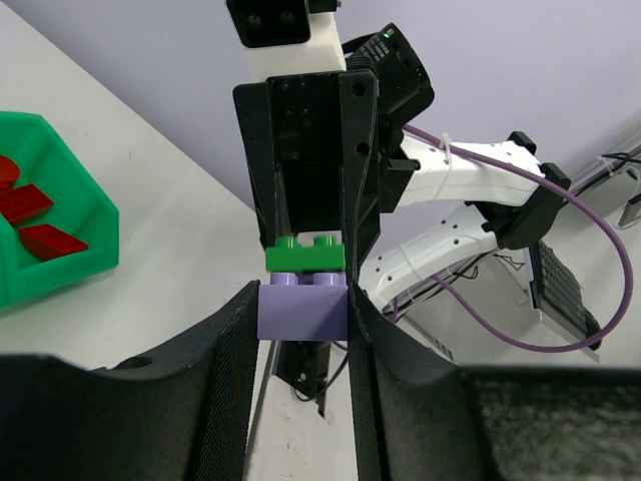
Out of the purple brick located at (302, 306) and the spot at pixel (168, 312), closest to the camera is the purple brick located at (302, 306).
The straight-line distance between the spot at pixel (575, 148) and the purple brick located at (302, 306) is 830 millimeters.
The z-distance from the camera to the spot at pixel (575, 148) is 760 millimeters.
